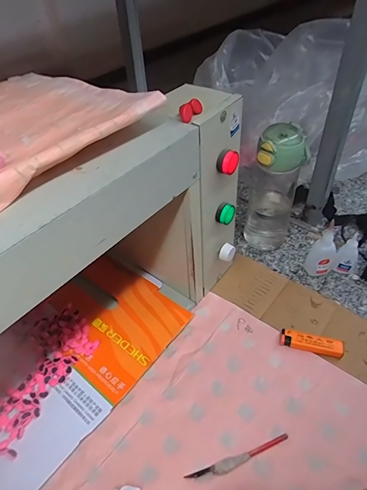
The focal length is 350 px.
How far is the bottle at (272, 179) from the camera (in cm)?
58.3
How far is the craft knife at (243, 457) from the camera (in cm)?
38.3
